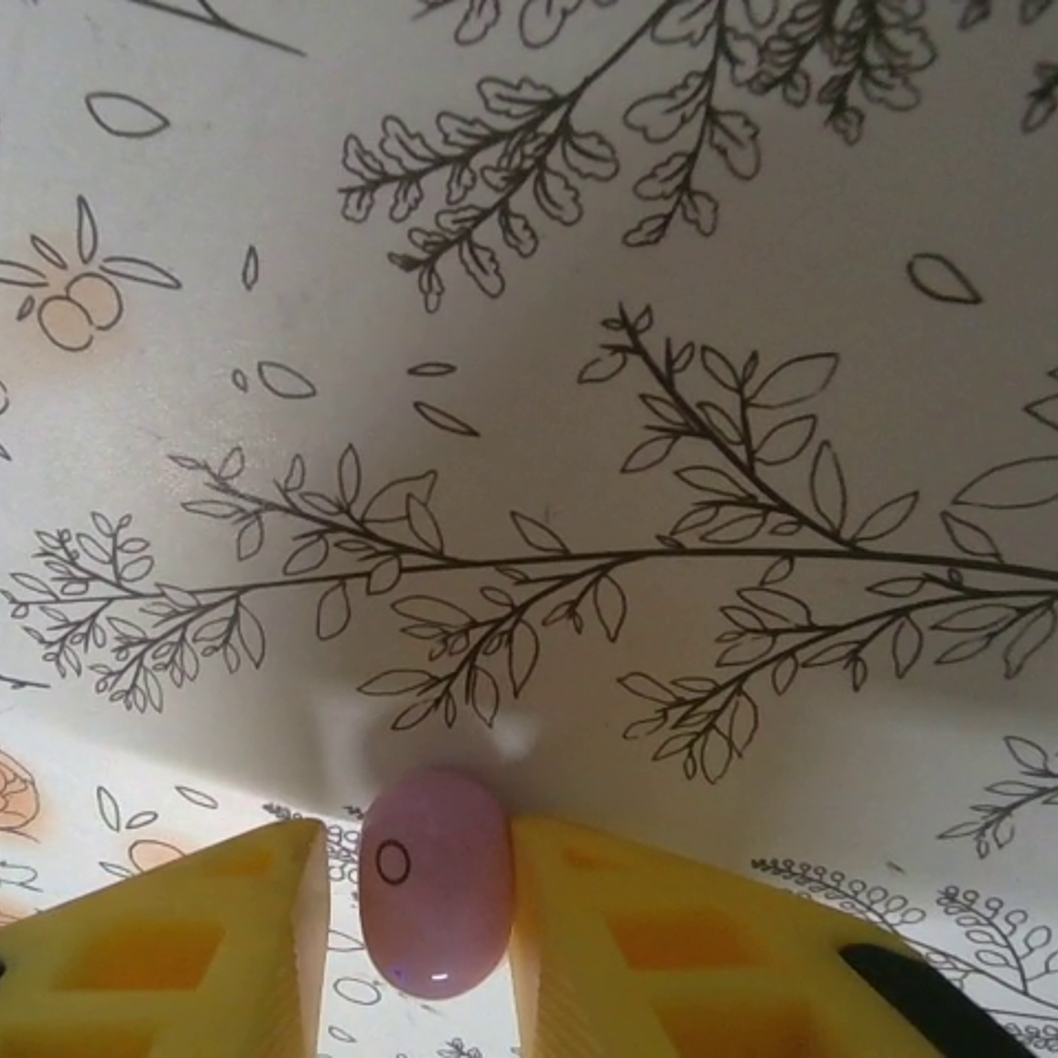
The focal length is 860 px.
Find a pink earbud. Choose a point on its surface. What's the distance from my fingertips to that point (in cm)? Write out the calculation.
Where the fingertips would meet: at (416, 856), depth ≈ 9.3 cm
Pink earbud: at (439, 887), depth ≈ 8.5 cm
Forward = object depth − fingertip depth = 8.5 − 9.3 = -0.8 cm
Right of the fingertips ≈ 0.2 cm
Down from the fingertips ≈ 0.0 cm
Total distance = √(forward² + right² + down²) = √((-0.8)² + 0.2² + 0.0²) = 0.8 cm
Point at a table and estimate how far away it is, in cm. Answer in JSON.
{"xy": [684, 267], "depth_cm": 6.3}
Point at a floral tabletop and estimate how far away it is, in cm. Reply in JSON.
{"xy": [620, 331], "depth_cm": 6.6}
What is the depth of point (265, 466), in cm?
7.9
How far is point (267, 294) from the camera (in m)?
0.070
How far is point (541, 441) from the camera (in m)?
0.072
